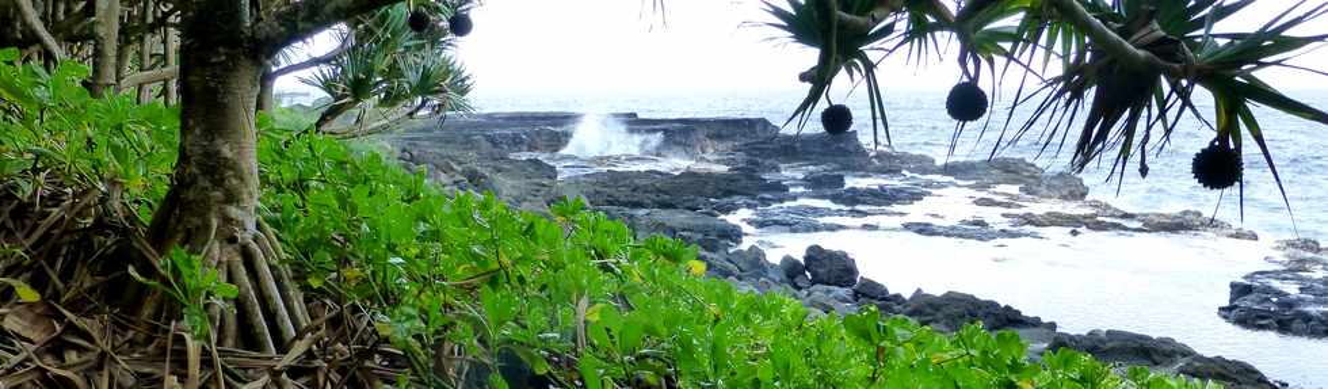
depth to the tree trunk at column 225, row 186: 407 centimeters
